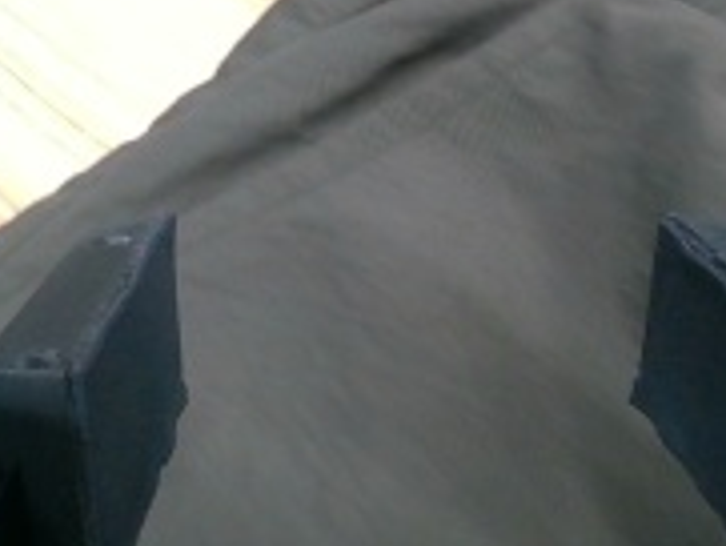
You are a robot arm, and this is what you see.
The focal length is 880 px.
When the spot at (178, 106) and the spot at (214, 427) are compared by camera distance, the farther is the spot at (178, 106).
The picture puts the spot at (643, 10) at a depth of 17.5 cm.
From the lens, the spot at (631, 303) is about 14.8 cm away.
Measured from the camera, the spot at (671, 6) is 17.5 cm away.
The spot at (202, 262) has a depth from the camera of 16.2 cm.
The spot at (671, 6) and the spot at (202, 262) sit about 10.7 cm from each other.
